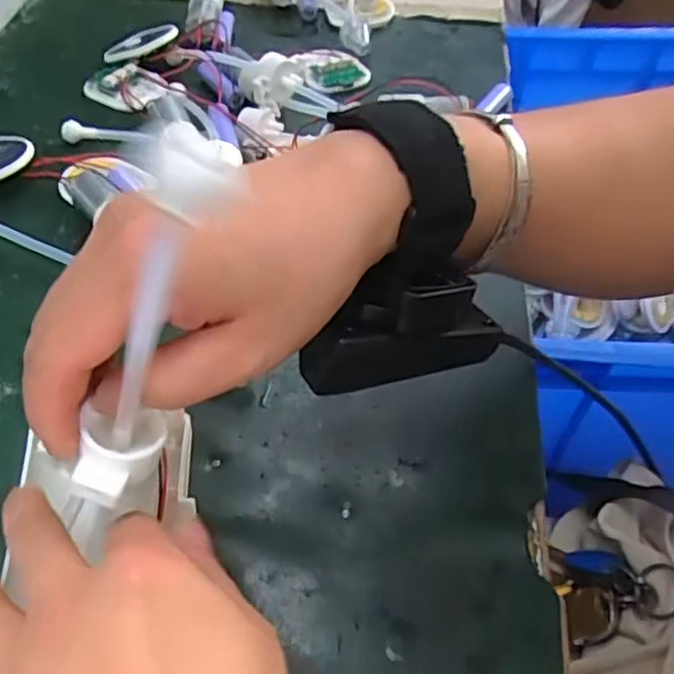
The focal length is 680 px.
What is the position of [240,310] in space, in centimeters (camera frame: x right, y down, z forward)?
(-2.7, -0.7, 18.6)

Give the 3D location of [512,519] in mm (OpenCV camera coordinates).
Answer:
(73, 77, 288)

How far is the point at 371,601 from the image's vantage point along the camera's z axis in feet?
0.84

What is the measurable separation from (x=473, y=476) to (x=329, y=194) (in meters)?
0.16

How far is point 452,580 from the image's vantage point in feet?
0.86

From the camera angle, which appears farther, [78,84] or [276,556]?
[78,84]

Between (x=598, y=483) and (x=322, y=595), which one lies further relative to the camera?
(x=598, y=483)

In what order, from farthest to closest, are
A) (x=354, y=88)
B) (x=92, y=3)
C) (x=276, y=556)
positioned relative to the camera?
(x=92, y=3) → (x=354, y=88) → (x=276, y=556)

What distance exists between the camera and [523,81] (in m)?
0.72

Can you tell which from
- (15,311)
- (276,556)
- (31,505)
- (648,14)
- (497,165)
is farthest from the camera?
(648,14)

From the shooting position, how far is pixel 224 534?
27.0 centimetres

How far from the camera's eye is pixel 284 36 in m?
0.57

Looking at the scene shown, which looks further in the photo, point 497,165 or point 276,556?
point 276,556

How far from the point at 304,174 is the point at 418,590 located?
0.16 m

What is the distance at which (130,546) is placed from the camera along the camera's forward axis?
0.18 metres

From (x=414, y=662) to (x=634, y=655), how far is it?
0.16 metres

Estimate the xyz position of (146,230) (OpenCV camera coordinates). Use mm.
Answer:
(-50, -28, 174)

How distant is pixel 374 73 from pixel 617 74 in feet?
1.04

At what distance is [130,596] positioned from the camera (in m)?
0.17

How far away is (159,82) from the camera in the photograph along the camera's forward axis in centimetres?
49.0

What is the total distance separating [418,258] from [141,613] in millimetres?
133

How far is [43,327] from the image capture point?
0.581 ft

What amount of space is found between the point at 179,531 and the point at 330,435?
102 millimetres
